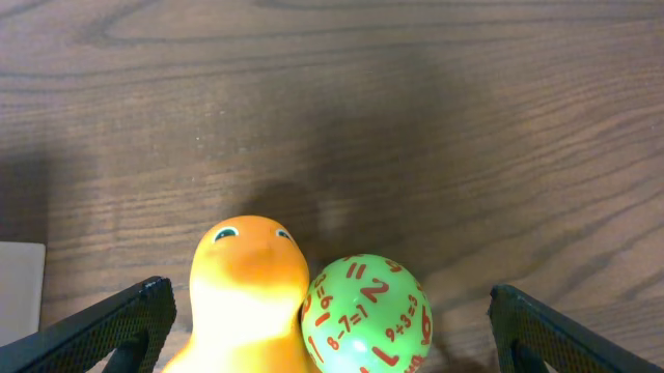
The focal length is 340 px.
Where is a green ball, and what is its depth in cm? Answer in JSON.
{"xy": [367, 326], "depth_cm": 14.4}
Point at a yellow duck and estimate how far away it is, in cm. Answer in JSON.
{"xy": [250, 270], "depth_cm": 15.3}
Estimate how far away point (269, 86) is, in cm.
24.6
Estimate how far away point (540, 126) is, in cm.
23.5
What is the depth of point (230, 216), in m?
0.22
